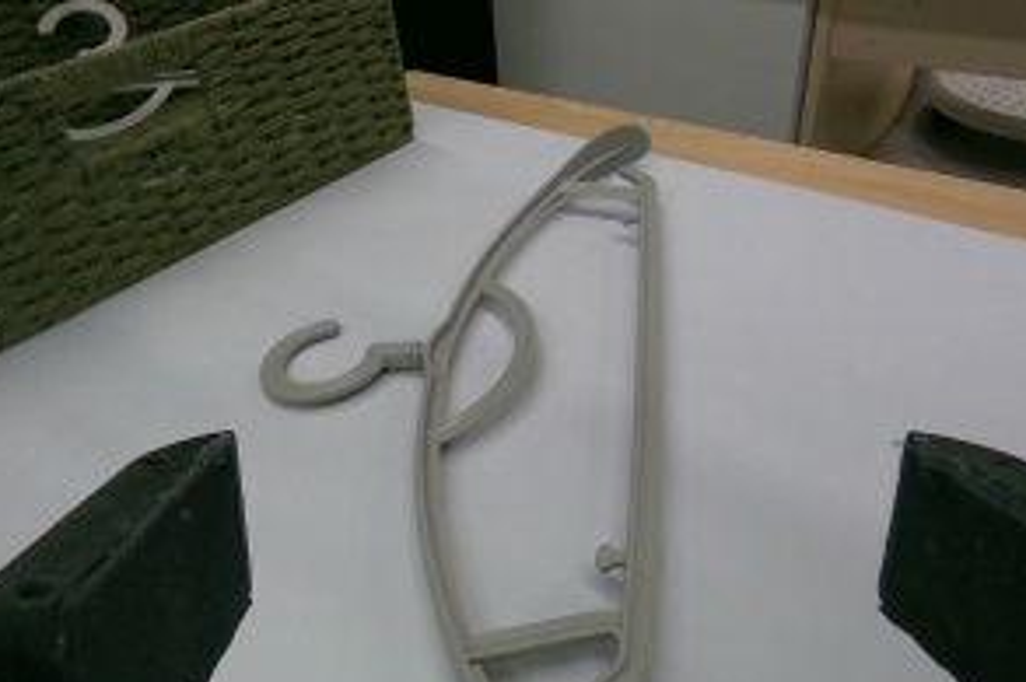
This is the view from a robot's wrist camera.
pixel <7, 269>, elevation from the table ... 4.0 cm
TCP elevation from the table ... 13.8 cm
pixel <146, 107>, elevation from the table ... 8.7 cm
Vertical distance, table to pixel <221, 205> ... 2.0 cm
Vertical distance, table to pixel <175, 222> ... 2.3 cm
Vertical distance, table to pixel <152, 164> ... 5.9 cm
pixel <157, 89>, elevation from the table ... 9.3 cm
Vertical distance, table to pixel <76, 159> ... 7.7 cm
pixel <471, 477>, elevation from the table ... 0.0 cm
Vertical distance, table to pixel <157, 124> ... 7.7 cm
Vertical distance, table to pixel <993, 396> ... 0.0 cm
